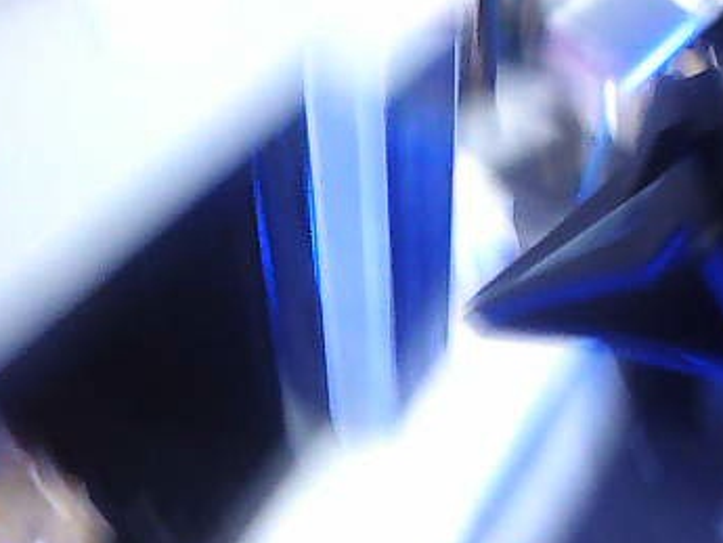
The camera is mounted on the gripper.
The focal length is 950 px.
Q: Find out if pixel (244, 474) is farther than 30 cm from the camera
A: Yes.
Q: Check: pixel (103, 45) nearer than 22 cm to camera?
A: No.
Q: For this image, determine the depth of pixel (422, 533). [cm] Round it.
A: 55 cm.
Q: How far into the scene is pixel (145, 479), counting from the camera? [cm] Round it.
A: 53 cm.
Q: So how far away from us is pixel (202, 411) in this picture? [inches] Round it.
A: 21 in.
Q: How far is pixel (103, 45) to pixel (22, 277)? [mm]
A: 163 mm.
